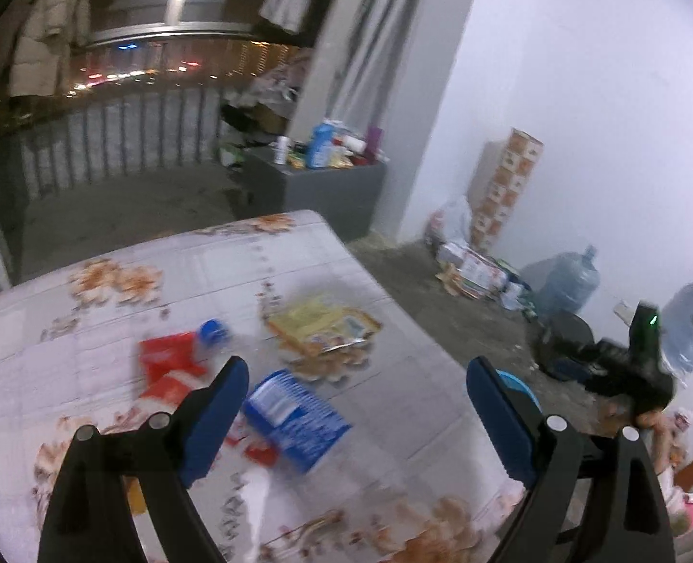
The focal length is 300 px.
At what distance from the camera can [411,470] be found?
246mm

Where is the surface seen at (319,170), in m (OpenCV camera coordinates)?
(-0.103, -0.418, 1.061)

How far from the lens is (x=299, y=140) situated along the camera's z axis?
1.235m

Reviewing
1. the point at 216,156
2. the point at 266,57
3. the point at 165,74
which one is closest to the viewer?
the point at 165,74

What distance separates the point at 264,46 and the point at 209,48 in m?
0.418

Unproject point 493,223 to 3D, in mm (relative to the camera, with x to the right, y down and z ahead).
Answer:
(828, -326, 1507)

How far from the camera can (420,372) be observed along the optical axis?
353mm

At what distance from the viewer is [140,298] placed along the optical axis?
1.114ft

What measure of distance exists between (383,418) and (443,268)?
1.254 meters

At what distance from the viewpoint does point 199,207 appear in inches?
57.40

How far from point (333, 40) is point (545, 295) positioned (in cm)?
160.8

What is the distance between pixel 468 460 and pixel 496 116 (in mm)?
1747

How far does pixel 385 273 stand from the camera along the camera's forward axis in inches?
53.02

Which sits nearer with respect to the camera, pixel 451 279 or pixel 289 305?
pixel 289 305

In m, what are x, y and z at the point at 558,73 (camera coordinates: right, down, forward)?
(1.140, -1.129, 0.989)

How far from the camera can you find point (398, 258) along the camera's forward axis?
1.468 m

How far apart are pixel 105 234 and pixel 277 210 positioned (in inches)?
37.76

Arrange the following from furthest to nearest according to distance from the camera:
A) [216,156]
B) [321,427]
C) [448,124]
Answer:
[216,156]
[448,124]
[321,427]

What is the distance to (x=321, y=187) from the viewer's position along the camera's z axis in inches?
43.78

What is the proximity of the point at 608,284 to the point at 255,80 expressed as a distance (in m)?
2.312

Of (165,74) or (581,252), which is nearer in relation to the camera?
(581,252)

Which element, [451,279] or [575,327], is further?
[451,279]

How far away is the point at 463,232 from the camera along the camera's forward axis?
1569mm
